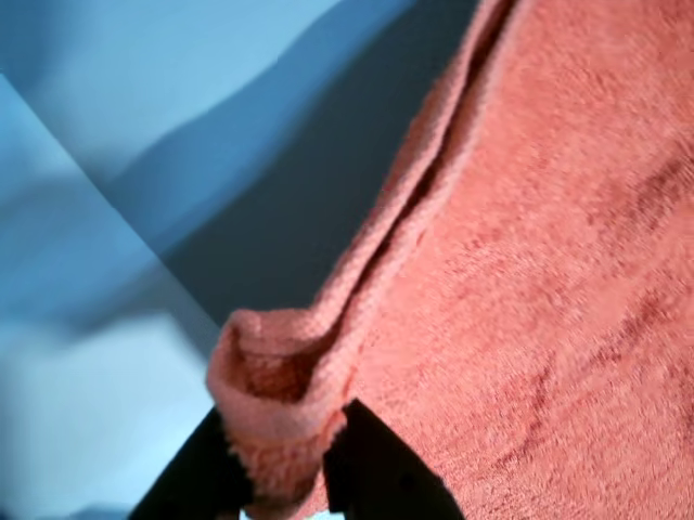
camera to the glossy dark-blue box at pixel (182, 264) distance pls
I can't spot any glossy dark-blue box.
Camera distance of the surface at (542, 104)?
13.0 centimeters.
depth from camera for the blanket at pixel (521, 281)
14.9 centimeters.
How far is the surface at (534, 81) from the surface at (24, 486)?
26.6 centimeters.
